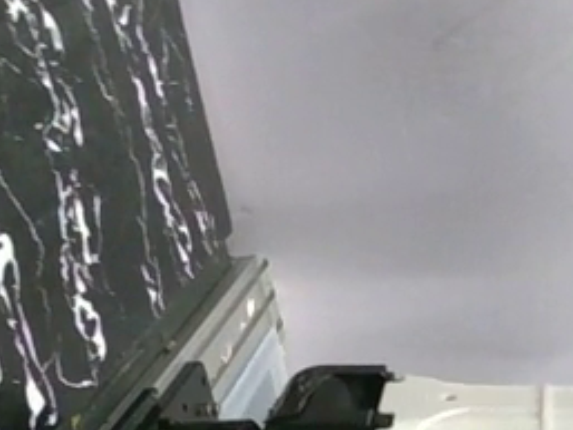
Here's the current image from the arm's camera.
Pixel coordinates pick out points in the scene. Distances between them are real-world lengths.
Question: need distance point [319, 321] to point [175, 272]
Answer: 213 millimetres.

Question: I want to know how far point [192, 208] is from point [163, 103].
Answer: 81 millimetres.

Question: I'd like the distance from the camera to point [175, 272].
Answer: 678 millimetres.

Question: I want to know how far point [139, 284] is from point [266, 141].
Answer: 227 millimetres.

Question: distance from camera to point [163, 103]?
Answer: 704 millimetres.

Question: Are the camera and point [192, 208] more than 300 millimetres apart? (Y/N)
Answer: Y.

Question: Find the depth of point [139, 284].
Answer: 619 millimetres.

